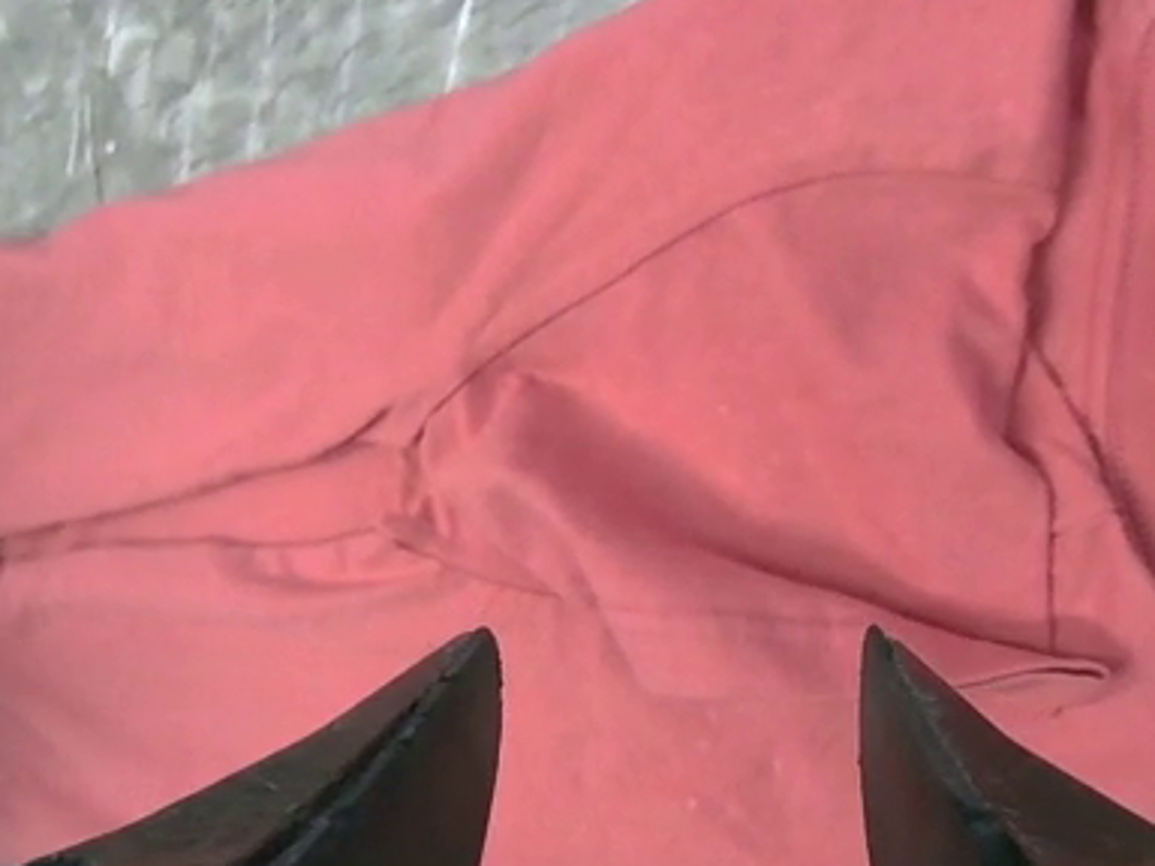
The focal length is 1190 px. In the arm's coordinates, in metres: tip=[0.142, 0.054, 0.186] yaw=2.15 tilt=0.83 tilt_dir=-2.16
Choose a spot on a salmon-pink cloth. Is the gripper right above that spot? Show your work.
Salmon-pink cloth: at (702, 347)
Spot straight below the gripper: (962, 506)
Error right in the picture ≈ -0.076 m
Error up in the picture ≈ 0.040 m
Picture right, in the arm's axes = (cos(yaw), sin(yaw)) = (cos(2.15), sin(2.15)) = (-0.547, 0.837)
Picture up, in the arm's axes = (-sin(yaw), cos(yaw)) = (-0.837, -0.547)
Move = error right · picture right + error up · picture up = -0.076 · (-0.547, 0.837) + 0.040 · (-0.837, -0.547) = (0.008, -0.085) m
Target = tip + move = (0.142, 0.054) + (0.008, -0.085) = (0.150, -0.031) m
Length of the move = √(0.008² + (-0.085)²) = 0.085 m
Lined up (within 0.02 m)? 0.085 ≥ 0.02, so no
